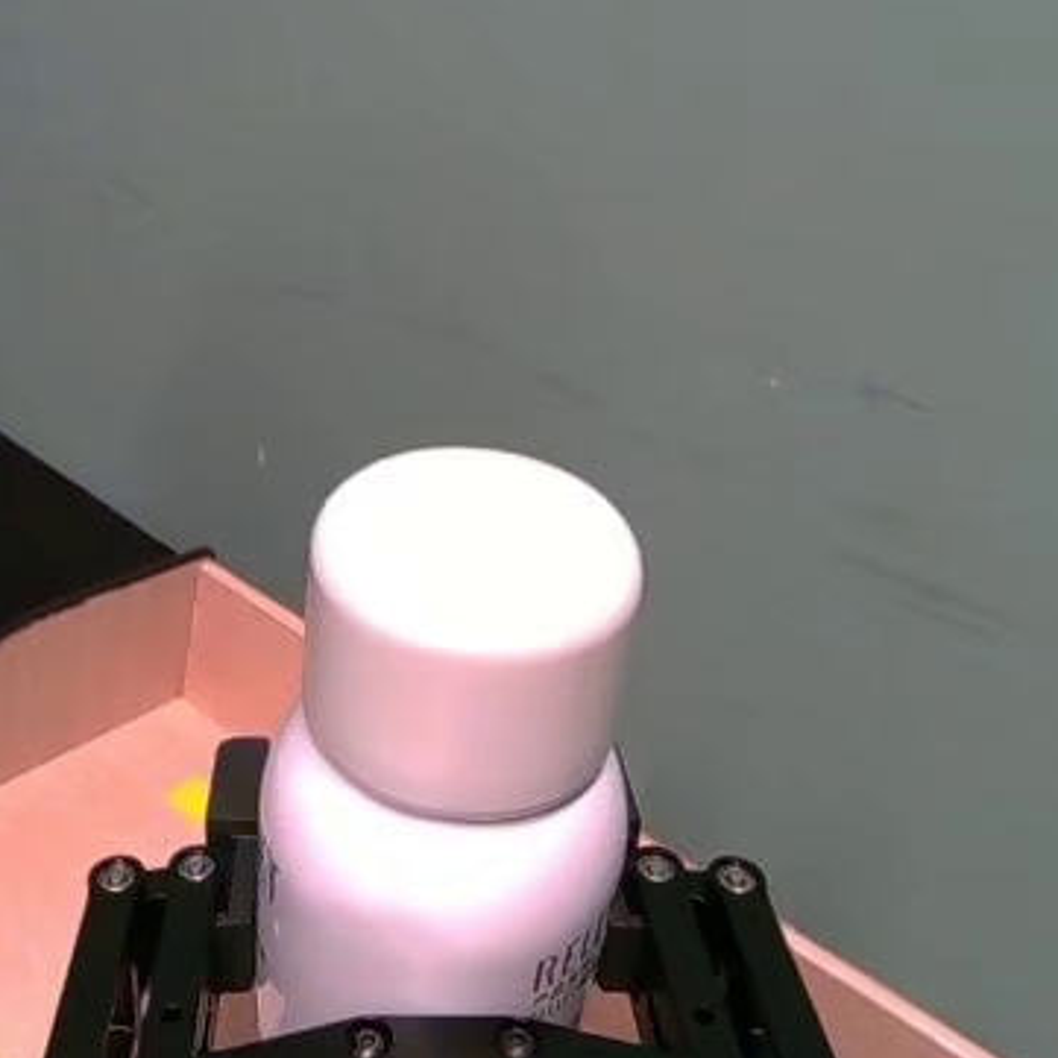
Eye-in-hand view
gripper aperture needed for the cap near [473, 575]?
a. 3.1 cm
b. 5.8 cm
a
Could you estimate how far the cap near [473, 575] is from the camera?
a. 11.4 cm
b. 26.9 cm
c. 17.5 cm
a
